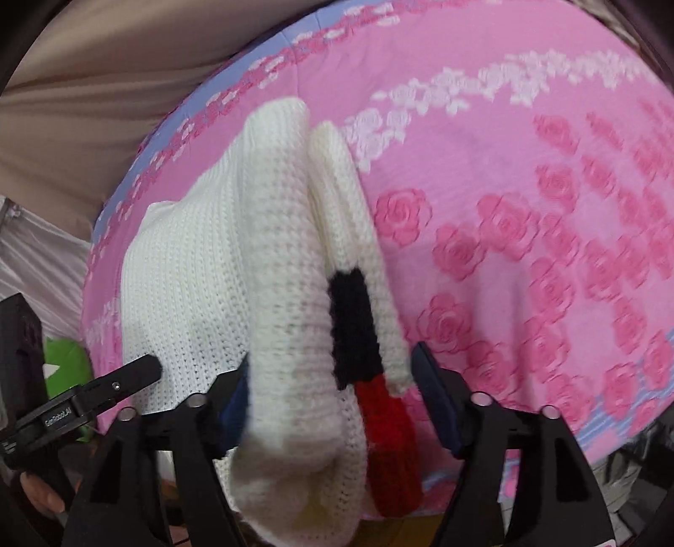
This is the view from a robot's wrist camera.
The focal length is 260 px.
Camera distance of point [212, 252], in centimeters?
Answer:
14.1 centimeters.
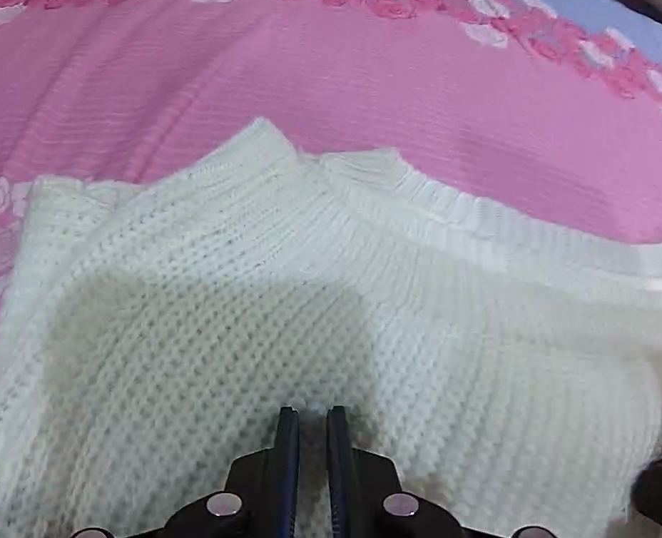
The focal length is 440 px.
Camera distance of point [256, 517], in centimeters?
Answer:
7.1 centimeters.
